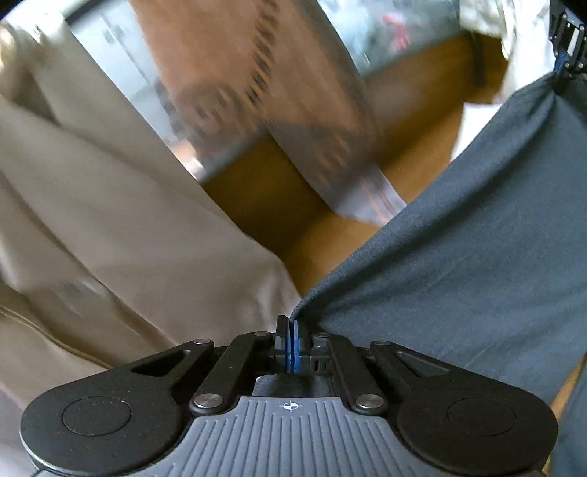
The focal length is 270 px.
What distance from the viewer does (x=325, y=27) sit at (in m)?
0.21

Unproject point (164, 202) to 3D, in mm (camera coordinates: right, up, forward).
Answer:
(-100, 37, 194)

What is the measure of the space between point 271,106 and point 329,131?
0.08m

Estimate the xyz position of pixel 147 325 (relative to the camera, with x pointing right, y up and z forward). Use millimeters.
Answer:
(-124, -63, 204)

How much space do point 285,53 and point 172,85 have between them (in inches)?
4.29

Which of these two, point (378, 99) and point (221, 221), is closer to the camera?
point (221, 221)

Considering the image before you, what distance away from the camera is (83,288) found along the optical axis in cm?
16.2

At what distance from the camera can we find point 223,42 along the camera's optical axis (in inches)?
7.21

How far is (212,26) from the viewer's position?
169 mm

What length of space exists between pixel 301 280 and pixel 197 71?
0.783 feet

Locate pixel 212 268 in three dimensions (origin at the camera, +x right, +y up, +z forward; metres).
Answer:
(-0.069, -0.015, 0.225)

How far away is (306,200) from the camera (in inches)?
12.91

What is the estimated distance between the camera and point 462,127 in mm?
326

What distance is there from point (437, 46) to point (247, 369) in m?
0.50

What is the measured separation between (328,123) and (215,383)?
28.5cm

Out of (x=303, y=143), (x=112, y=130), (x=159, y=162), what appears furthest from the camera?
(x=303, y=143)

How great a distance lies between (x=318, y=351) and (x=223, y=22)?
0.837ft

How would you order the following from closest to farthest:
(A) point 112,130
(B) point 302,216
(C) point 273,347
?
(C) point 273,347 → (A) point 112,130 → (B) point 302,216

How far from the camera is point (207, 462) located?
38 millimetres

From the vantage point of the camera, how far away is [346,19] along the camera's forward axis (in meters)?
0.24

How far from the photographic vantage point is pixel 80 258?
149 mm

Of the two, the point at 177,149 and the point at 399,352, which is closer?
the point at 399,352

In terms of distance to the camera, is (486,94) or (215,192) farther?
(486,94)
